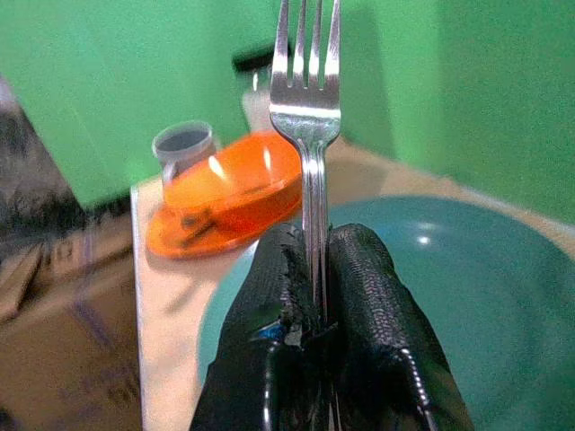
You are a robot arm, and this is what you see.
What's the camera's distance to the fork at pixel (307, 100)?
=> about 0.121 metres
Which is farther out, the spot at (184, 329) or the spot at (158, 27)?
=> the spot at (158, 27)
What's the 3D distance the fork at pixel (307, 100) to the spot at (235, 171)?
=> about 0.330 metres
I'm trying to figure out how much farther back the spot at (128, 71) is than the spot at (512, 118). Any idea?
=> about 0.307 metres
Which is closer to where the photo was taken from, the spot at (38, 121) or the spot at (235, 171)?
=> the spot at (235, 171)
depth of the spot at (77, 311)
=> about 0.744 metres
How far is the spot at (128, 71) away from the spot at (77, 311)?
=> about 0.495 metres
